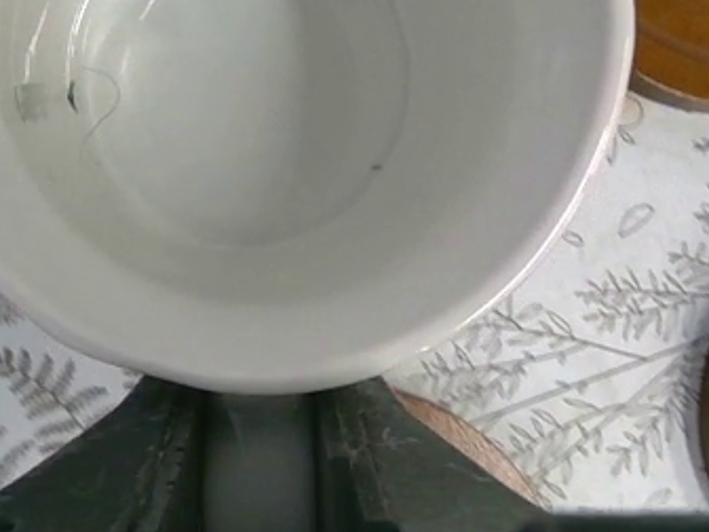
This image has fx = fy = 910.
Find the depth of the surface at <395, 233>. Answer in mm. 115 mm.
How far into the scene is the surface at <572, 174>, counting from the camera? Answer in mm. 102 mm.
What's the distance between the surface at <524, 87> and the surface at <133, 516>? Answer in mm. 68 mm.
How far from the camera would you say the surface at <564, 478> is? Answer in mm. 249 mm.
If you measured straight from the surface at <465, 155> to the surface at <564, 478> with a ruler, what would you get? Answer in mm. 156 mm.
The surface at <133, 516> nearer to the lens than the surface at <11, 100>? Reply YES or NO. YES.
